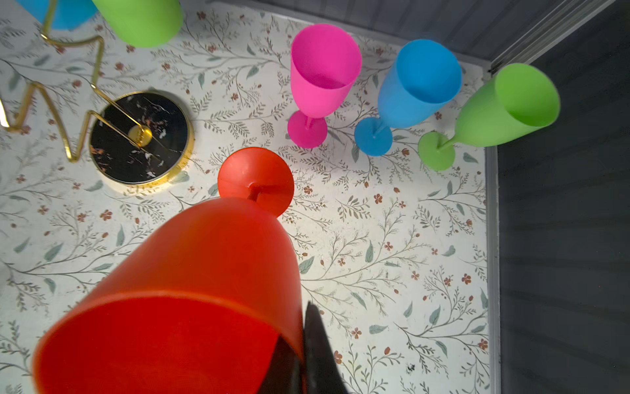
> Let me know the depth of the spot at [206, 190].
It's about 14.7 inches away.
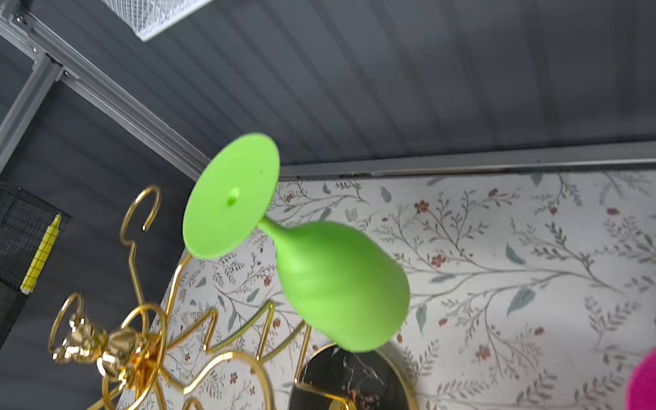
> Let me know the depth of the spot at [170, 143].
It's about 30.5 inches away.
